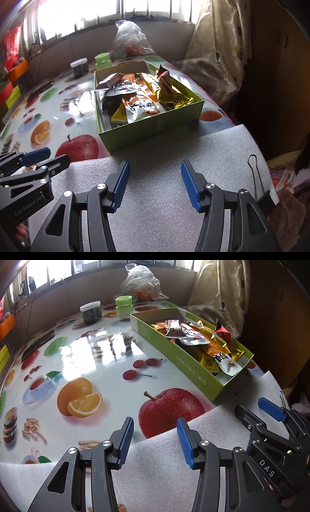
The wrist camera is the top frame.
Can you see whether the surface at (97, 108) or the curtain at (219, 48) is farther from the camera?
The curtain at (219, 48).
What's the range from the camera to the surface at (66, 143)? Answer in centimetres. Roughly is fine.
Roughly 15 centimetres.
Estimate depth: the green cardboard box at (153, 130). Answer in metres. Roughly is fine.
Roughly 0.15 metres.
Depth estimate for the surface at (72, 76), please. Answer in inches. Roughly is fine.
Roughly 15 inches.
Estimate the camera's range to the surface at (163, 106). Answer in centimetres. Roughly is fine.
Roughly 17 centimetres.
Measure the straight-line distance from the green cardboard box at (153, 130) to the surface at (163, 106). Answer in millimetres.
Roughly 43 millimetres.
